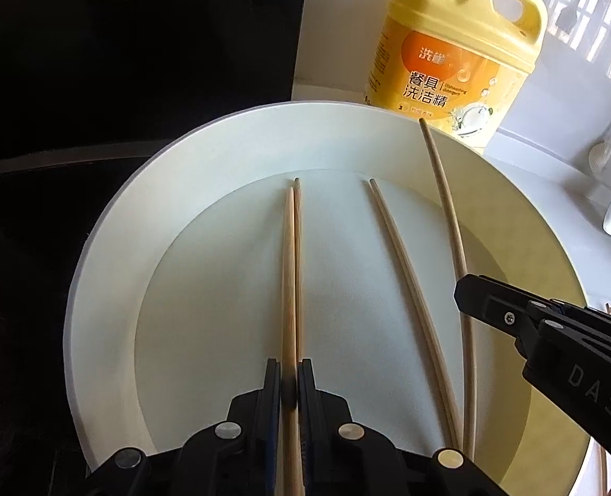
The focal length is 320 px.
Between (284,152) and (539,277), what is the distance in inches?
7.98

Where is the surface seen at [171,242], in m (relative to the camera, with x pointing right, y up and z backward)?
(-0.082, 0.005, -0.186)

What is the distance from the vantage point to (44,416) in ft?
0.324

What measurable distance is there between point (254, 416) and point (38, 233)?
254 millimetres

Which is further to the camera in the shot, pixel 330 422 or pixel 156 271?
pixel 156 271

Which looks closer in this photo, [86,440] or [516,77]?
[86,440]

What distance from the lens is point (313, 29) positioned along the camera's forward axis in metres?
0.260

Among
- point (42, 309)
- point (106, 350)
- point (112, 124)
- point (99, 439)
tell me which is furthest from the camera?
point (112, 124)

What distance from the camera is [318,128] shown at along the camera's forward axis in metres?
0.212

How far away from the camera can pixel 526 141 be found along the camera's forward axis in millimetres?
343

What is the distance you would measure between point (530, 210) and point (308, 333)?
0.176 metres

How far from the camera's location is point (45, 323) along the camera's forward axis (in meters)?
0.141

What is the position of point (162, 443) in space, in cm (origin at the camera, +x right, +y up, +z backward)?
(-6.9, -9.3, -12.2)

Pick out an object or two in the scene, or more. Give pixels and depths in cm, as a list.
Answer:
- big white bowl (105, 263): 12.6 cm

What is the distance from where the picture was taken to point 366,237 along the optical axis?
21.2 cm

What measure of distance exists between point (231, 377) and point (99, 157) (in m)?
0.253

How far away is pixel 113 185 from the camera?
9.57 inches

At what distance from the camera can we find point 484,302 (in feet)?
0.399
